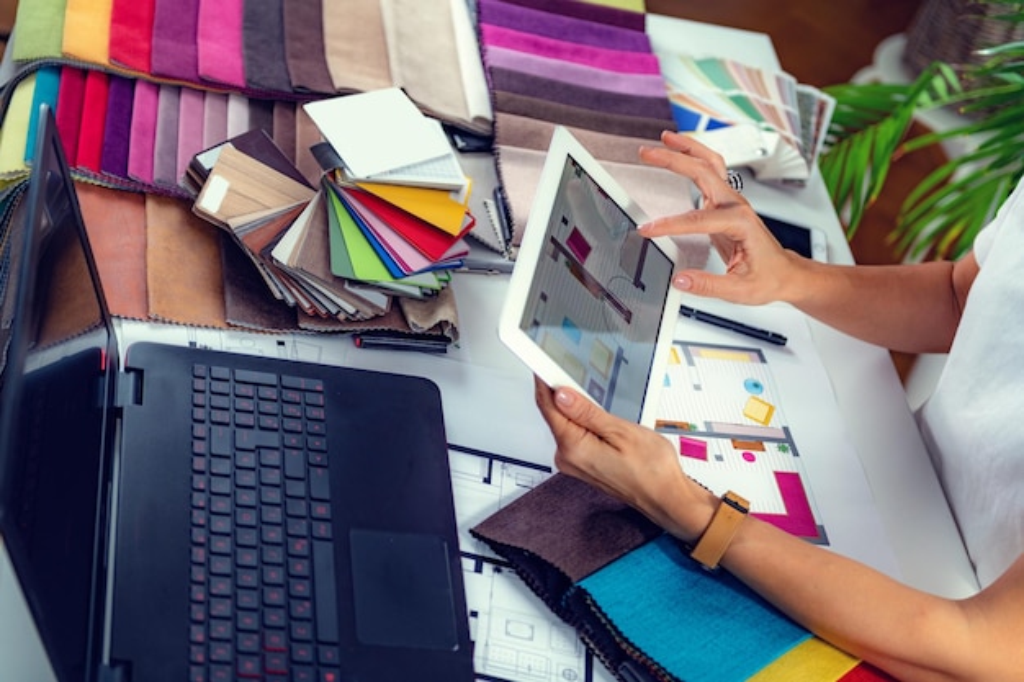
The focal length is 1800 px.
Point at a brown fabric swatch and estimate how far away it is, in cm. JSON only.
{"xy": [570, 527], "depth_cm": 142.5}
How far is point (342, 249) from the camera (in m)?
1.52
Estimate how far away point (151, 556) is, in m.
1.30
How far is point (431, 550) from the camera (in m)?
1.38
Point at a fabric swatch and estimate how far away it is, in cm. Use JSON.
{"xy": [576, 72], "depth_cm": 186.0}
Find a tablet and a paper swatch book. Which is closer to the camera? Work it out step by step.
Tablet: at (592, 288), depth ≈ 143.9 cm
Paper swatch book: at (750, 113), depth ≈ 188.8 cm
Depths: 143.9 < 188.8
Closer: tablet
